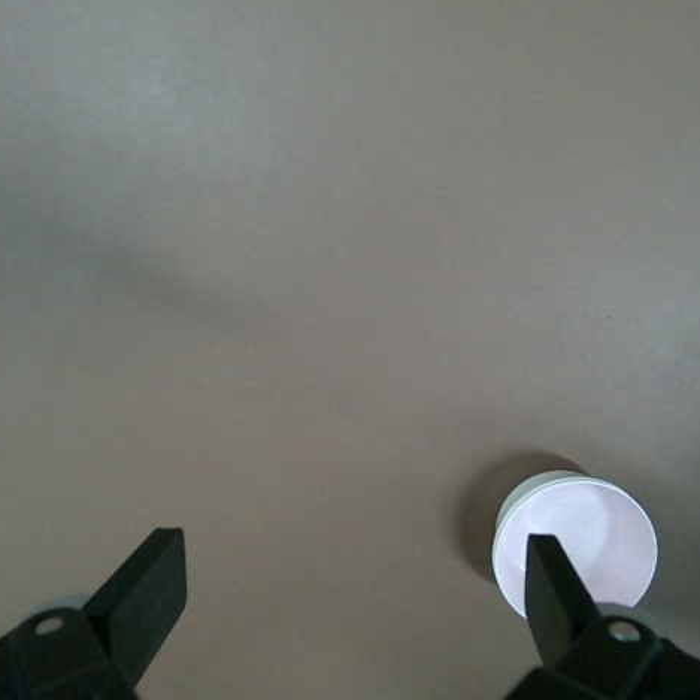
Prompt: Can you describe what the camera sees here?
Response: The camera looks down on a plain, mostly empty surface. A round, open container sits toward the lower right, partly hidden by one of the gripper's fingers. The gripper's two fingers reach in from the bottom corners.

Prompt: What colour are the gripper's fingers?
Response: The gripper's fingers are black.

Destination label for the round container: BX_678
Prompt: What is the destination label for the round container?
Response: The destination label for the round container is BX_678.

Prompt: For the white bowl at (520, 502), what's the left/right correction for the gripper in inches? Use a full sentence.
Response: To line the gripper up with the white bowl at (520, 502), it needs to move 3.9 in to the right.

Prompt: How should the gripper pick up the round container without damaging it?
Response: Close the fingers gently on its rim or sides, using only light force so that it doesn't get crushed or tipped over.

